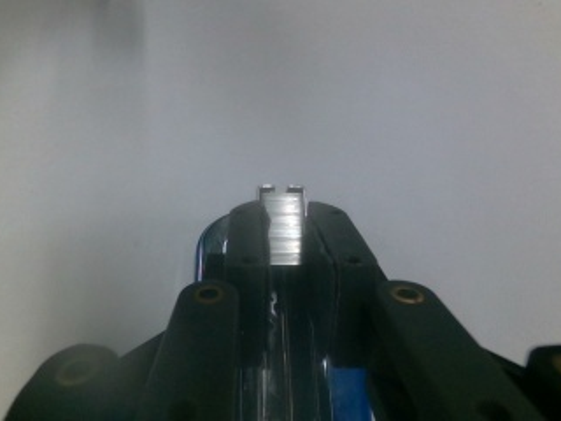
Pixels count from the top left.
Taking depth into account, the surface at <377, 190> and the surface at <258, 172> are 5.2 cm apart.
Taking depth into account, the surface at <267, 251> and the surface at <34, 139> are 14.4 cm apart.
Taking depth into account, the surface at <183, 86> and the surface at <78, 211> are 8.1 cm apart.
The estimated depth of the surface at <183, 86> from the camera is 18.7 cm.
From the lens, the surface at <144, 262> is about 14.2 cm away.
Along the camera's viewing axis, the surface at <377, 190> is 16.7 cm out.
